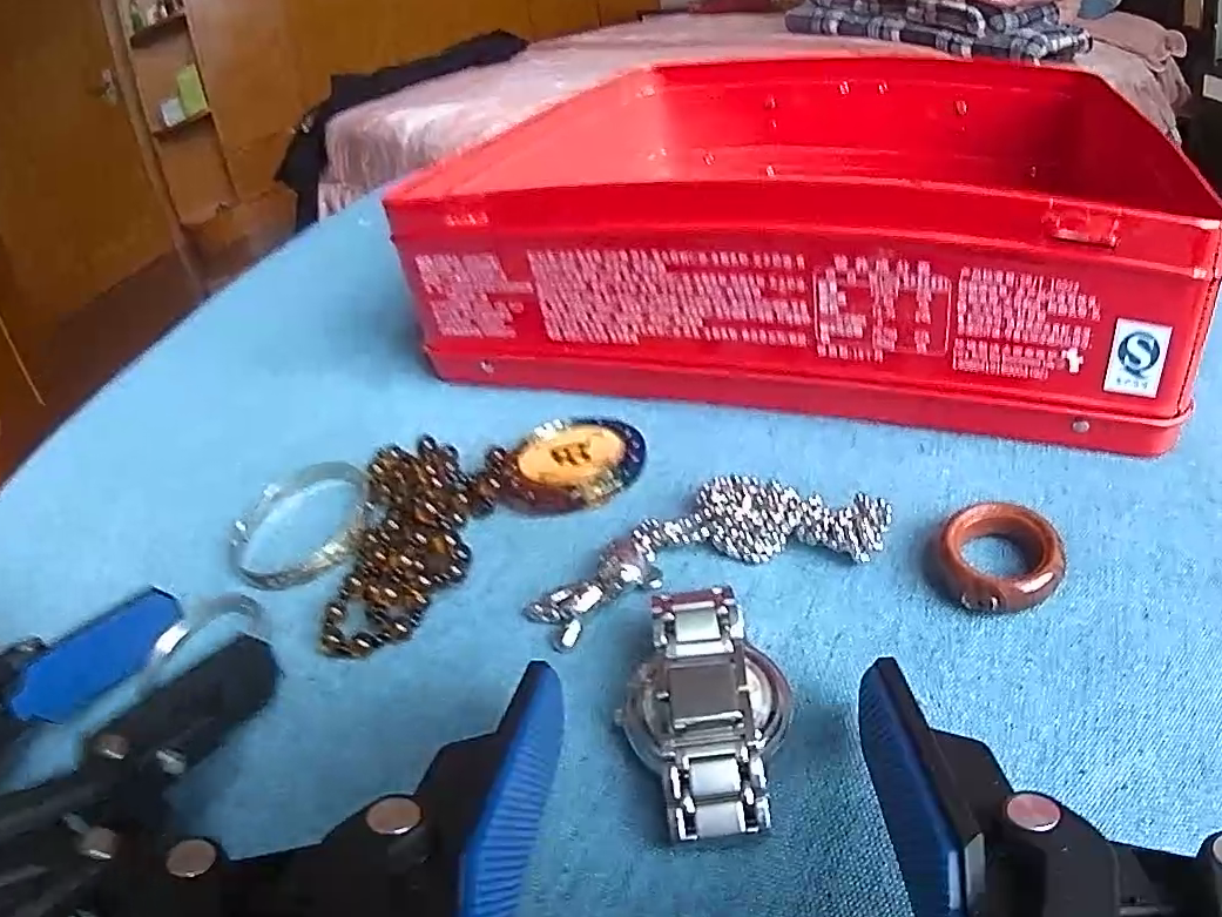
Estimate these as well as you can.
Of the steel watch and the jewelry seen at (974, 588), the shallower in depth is the steel watch.
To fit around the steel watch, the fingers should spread 3 centimeters.
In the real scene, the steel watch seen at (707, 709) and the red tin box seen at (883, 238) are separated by 11 centimeters, point to point.
